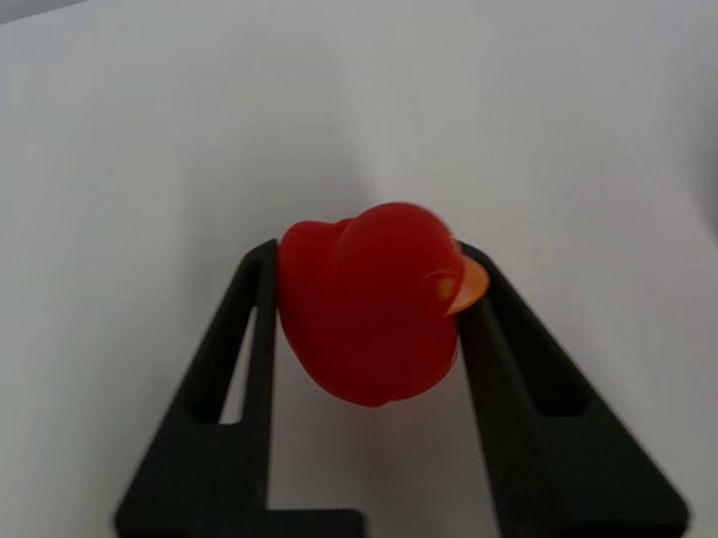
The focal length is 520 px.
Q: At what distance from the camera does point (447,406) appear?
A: Approx. 141 mm
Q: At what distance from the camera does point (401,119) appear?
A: Approx. 197 mm
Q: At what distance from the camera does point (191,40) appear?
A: Approx. 237 mm
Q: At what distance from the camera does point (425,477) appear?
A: Approx. 133 mm
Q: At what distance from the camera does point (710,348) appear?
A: Approx. 143 mm
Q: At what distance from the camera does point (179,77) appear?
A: Approx. 224 mm
